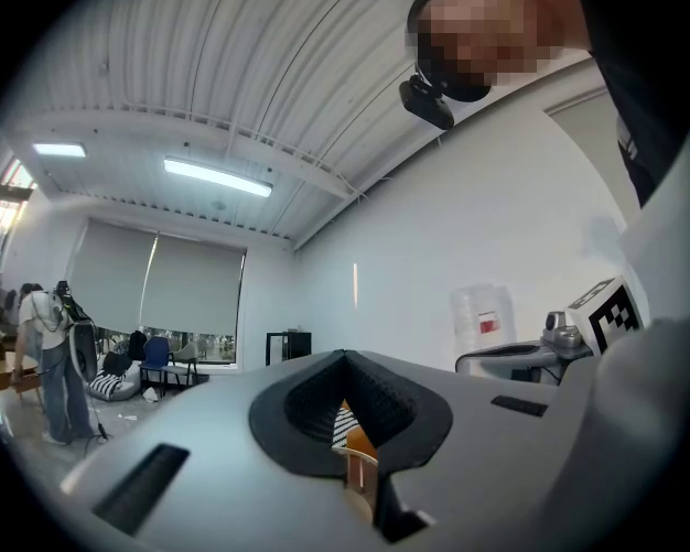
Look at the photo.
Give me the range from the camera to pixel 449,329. Close to 108.8 cm.
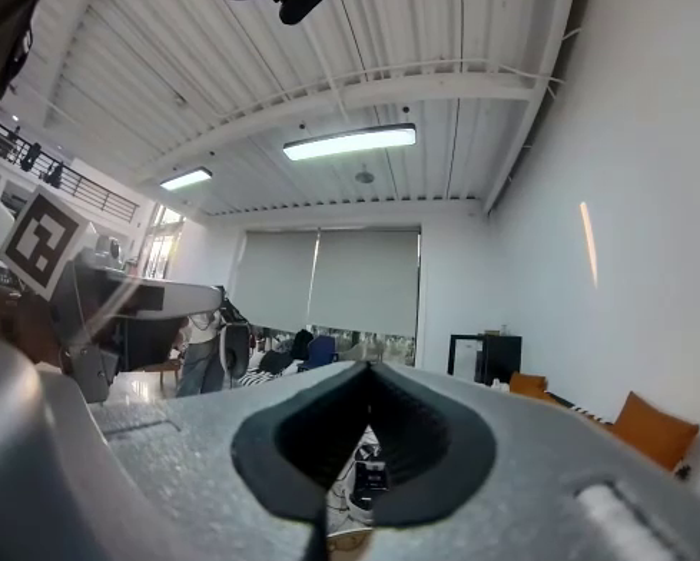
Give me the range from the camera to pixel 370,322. Close to 332.3 cm.
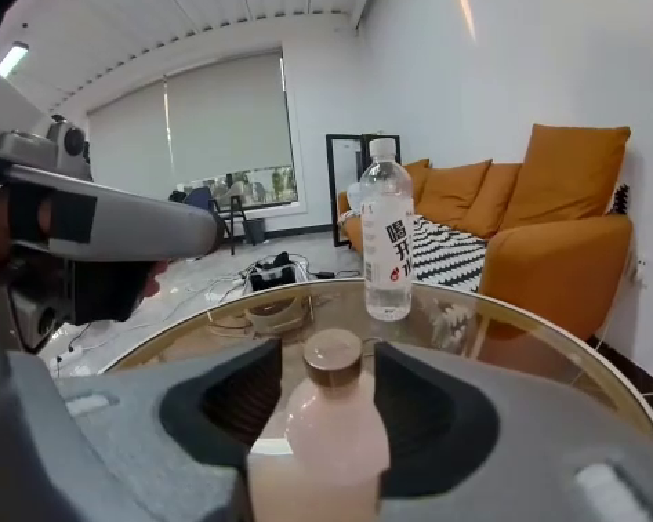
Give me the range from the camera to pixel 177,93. Close to 202.3 cm.
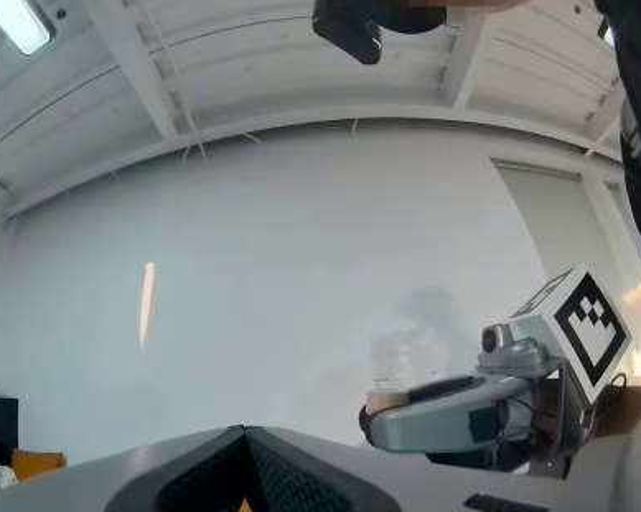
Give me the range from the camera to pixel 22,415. Close to 62.4 cm.
